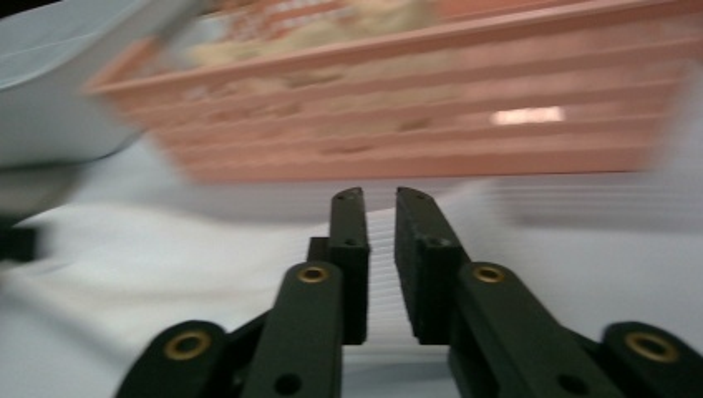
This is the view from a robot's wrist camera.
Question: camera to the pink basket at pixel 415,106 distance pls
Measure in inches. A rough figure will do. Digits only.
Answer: 6

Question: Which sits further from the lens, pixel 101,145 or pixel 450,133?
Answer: pixel 101,145

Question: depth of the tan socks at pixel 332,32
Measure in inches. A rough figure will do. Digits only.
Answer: 11

